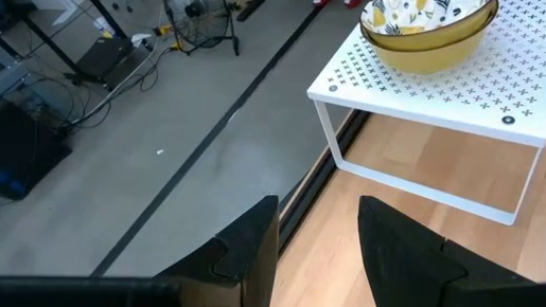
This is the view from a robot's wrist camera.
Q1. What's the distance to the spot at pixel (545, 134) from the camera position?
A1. approx. 0.26 meters

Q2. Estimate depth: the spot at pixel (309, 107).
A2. approx. 1.97 meters

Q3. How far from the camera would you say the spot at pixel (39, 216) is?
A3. approx. 2.27 meters

